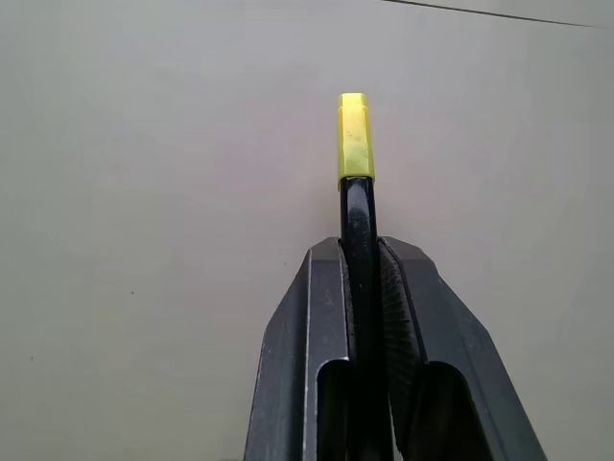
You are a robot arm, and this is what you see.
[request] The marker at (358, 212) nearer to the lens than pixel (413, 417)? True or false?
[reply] false
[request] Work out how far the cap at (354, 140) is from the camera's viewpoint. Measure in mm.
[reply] 107 millimetres
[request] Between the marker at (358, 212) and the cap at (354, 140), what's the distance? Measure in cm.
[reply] 2.4 centimetres
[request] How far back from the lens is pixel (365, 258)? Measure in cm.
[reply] 8.9 centimetres
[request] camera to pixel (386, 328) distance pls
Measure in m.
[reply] 0.076 metres
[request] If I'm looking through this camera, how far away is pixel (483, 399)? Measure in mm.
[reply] 55 millimetres
